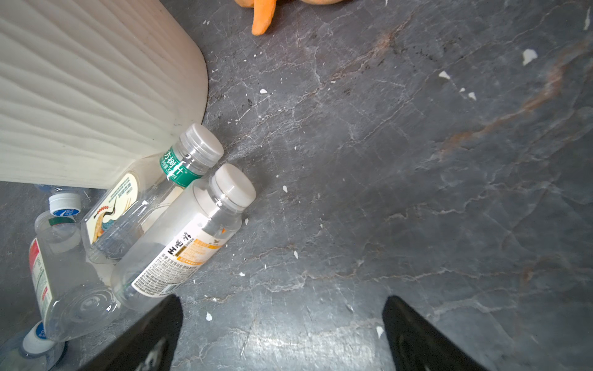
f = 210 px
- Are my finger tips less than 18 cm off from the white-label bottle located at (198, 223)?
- yep
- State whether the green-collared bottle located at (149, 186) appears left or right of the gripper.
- left
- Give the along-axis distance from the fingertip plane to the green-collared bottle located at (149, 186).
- about 11.2 cm
